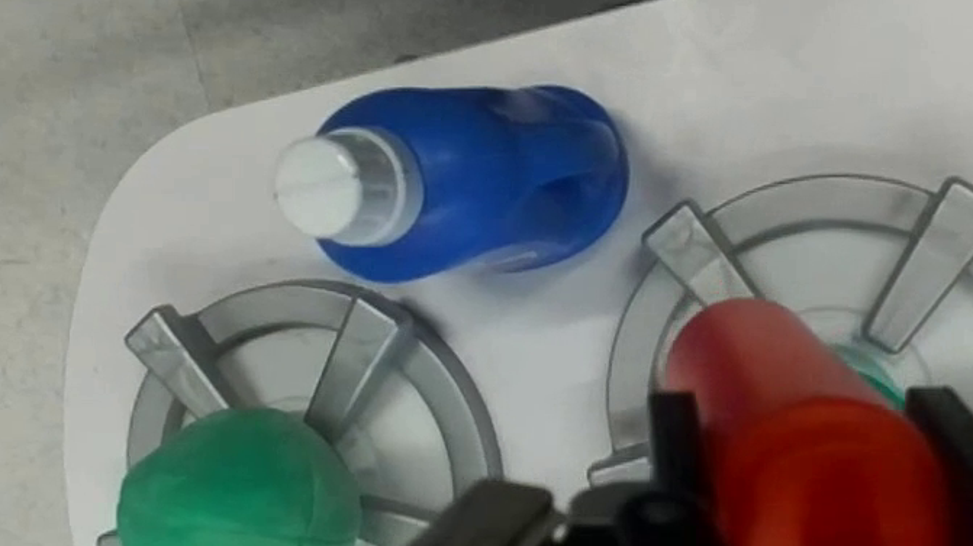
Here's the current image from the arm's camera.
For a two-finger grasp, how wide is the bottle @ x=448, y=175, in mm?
Width-wise, the bottle @ x=448, y=175 comes in at 41 mm.
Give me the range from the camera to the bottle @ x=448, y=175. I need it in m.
The bottle @ x=448, y=175 sits 0.234 m from the camera.
